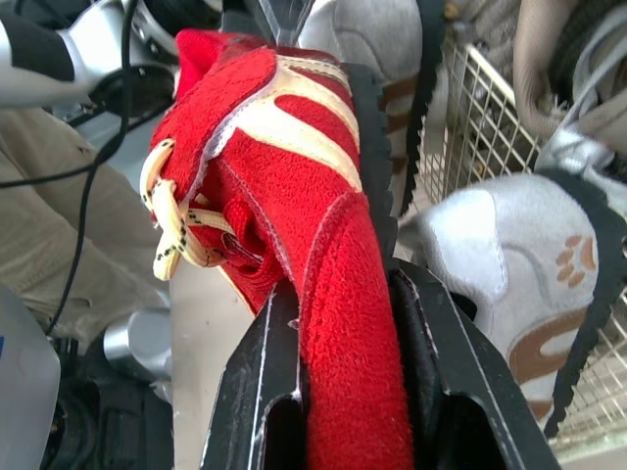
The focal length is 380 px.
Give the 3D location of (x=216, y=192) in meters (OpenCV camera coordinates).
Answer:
(-0.022, -0.011, 0.090)

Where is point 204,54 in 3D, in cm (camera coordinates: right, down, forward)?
(-3.5, -6.0, 12.4)

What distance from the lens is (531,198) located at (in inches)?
4.63

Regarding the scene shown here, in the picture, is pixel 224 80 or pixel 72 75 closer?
pixel 224 80

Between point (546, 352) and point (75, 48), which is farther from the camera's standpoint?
point (75, 48)

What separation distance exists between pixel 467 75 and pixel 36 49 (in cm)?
27.7

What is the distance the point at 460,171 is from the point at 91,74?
0.273 m

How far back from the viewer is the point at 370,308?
61 millimetres

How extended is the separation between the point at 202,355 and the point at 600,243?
287 mm

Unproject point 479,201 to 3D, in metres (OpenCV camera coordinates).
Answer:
(0.052, -0.012, 0.118)

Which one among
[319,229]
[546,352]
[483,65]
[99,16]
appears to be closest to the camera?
[319,229]

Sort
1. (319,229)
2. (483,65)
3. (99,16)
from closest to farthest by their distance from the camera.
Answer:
(319,229)
(483,65)
(99,16)

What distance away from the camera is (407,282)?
0.076 m

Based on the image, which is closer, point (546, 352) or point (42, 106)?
point (546, 352)

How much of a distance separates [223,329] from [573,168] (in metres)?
0.277

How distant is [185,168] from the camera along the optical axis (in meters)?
0.086

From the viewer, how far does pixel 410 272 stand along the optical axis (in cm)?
8.1

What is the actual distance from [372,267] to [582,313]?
0.306 feet

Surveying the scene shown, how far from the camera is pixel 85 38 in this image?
0.908 ft

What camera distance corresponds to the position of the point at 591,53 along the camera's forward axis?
12.2 centimetres

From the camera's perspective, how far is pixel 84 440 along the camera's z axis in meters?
0.326

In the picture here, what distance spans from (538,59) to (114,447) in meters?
0.423

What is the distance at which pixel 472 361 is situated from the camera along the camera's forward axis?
0.197 feet
